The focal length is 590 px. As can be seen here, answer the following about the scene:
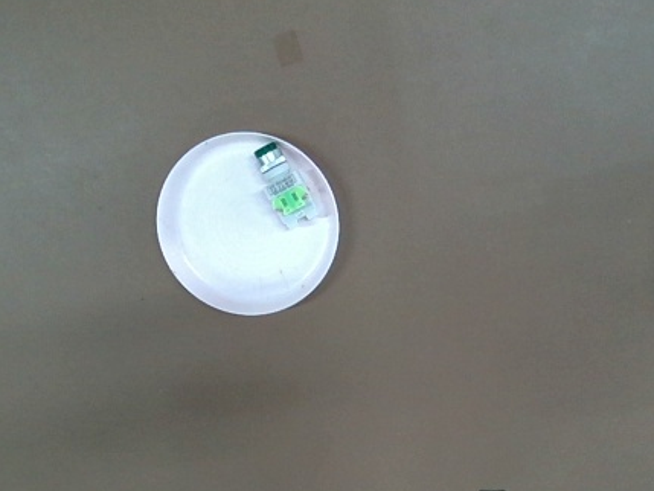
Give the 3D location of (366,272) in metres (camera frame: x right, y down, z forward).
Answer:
(0.041, 0.028, 0.617)

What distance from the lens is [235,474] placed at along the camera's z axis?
2.180ft

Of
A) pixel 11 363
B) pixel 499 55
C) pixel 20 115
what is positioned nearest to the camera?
pixel 499 55

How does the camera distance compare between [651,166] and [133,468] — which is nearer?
[651,166]

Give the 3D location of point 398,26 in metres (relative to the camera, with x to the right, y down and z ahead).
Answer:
(0.069, -0.209, 0.577)

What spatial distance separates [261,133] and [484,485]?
45.5 centimetres

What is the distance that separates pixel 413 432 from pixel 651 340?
27.1cm

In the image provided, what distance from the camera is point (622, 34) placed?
562mm

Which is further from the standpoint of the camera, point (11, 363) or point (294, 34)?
point (11, 363)

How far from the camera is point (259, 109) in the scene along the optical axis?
599mm

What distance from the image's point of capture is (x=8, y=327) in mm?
657

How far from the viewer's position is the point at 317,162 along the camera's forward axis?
1.979 ft

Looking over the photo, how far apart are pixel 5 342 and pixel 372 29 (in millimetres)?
518

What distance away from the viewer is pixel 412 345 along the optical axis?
0.625 metres

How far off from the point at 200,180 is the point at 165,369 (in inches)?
8.38

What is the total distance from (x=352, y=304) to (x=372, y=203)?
0.108 m

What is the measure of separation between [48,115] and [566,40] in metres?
0.519

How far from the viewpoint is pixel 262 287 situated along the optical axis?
2.046 ft

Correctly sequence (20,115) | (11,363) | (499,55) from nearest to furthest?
(499,55)
(20,115)
(11,363)

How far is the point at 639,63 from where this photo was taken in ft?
1.853

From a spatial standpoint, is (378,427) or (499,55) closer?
(499,55)

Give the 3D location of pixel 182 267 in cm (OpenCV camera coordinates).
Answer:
(-15.1, 2.4, 62.0)

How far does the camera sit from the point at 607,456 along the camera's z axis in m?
0.627
